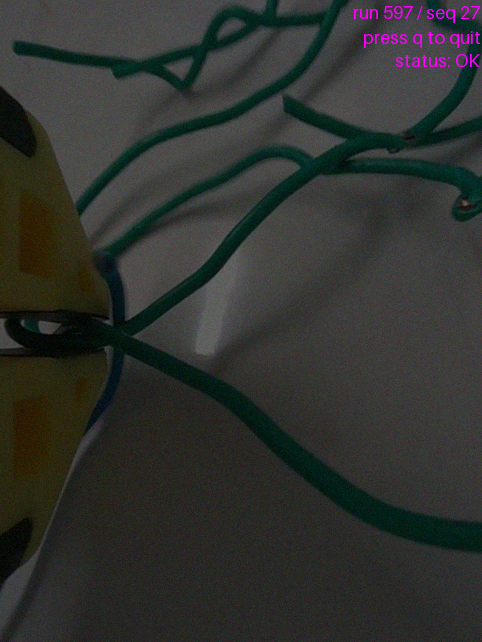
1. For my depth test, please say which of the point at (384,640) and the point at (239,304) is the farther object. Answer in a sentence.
The point at (239,304) is further.
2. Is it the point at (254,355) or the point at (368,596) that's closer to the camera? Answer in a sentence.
The point at (368,596) is closer.
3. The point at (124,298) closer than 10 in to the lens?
Yes.
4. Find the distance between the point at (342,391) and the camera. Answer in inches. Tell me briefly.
3.3 in from the camera.
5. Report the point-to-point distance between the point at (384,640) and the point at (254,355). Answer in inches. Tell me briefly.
About 2.0 in.
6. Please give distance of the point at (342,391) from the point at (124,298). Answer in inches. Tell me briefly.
roughly 2.2 in
